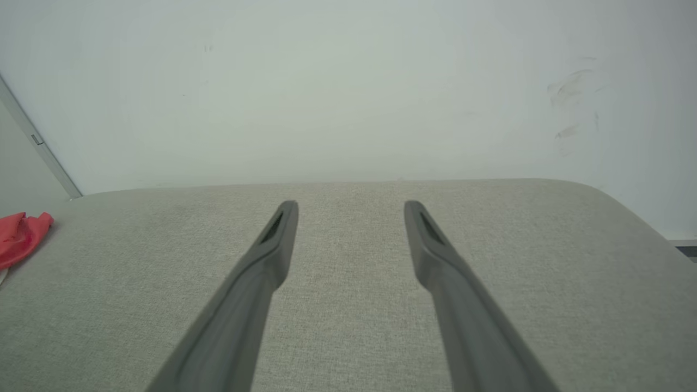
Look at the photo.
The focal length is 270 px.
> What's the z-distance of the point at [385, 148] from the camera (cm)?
61.5
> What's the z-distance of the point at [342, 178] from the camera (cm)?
67.1
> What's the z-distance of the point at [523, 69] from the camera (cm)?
49.5
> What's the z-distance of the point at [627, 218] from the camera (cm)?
33.8
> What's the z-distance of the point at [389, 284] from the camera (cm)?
27.1
